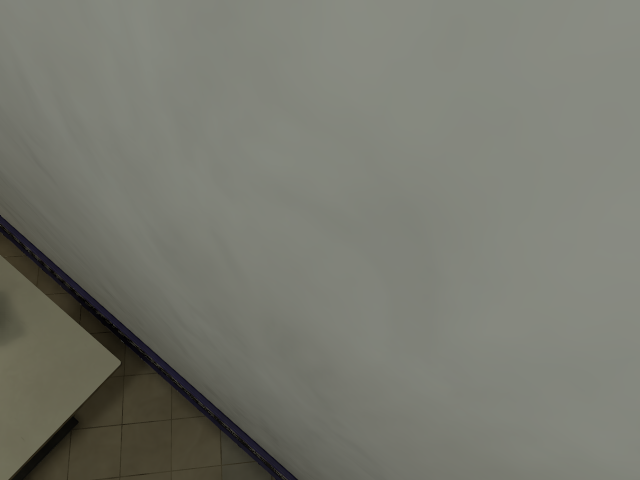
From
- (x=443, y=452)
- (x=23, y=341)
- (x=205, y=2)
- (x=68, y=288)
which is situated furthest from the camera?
(x=68, y=288)

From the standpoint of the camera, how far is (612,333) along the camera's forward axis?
14.2cm

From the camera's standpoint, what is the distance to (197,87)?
0.195m

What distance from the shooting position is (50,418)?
141.4cm

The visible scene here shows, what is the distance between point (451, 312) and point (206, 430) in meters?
2.108

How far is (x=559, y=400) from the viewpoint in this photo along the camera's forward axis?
18.6 cm

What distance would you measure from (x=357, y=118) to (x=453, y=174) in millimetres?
31

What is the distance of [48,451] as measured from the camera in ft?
6.599

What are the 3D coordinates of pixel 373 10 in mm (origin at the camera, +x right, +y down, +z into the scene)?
(12, -50, 116)

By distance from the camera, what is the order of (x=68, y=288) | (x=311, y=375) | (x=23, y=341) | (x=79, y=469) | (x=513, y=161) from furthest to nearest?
(x=68, y=288)
(x=79, y=469)
(x=23, y=341)
(x=311, y=375)
(x=513, y=161)

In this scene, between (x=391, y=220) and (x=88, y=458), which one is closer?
(x=391, y=220)

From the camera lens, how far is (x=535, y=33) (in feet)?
0.314

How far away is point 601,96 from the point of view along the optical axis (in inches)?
3.79

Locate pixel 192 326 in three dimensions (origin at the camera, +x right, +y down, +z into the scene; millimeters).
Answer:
(-154, 105, 650)

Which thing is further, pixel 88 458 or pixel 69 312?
pixel 69 312

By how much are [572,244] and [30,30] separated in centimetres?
27.1

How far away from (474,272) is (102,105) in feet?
0.699

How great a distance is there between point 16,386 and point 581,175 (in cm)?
163.9

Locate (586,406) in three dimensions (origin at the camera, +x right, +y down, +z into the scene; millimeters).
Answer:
(88, 55, 177)

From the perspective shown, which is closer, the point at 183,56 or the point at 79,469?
the point at 183,56

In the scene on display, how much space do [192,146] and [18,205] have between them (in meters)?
0.931

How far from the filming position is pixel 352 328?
27.4 cm

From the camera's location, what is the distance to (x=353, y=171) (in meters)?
0.167
